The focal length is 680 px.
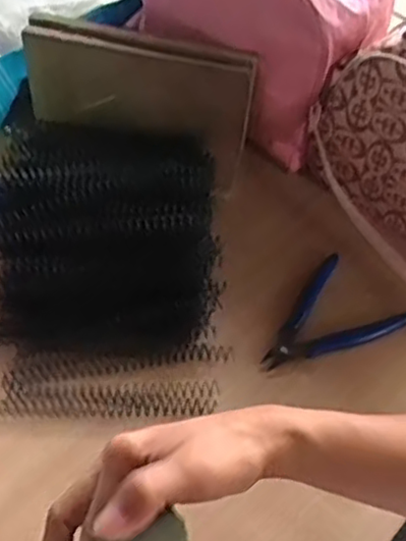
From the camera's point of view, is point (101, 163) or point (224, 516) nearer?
point (224, 516)

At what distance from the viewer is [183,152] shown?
1.755 ft

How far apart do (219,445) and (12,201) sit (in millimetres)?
269

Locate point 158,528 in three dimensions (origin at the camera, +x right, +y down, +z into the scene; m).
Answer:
(-0.021, 0.118, 0.307)

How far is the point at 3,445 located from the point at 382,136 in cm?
38.2

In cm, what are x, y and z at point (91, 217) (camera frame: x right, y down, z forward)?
(-8.4, -3.9, 51.5)

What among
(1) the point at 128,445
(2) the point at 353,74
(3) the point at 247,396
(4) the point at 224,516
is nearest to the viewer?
(1) the point at 128,445

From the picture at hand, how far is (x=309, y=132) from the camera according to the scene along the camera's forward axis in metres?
0.621

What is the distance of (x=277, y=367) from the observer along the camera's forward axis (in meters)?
0.523

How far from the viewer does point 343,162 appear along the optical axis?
2.011ft

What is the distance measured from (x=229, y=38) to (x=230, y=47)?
2.0 cm

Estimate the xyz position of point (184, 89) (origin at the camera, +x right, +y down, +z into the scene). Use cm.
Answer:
(-1.6, -15.8, 61.2)

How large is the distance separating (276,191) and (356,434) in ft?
1.113

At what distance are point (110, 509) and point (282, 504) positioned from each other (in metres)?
0.182

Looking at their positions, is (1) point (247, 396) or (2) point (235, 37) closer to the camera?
(1) point (247, 396)

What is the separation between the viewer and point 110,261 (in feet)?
1.694

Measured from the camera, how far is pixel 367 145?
0.585 metres

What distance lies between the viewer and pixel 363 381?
531mm

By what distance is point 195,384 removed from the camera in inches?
19.73

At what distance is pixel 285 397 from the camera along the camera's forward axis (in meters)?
0.512

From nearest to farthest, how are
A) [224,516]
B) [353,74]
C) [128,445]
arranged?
[128,445], [224,516], [353,74]

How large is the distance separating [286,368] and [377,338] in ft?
0.266

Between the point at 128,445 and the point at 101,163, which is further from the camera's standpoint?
the point at 101,163
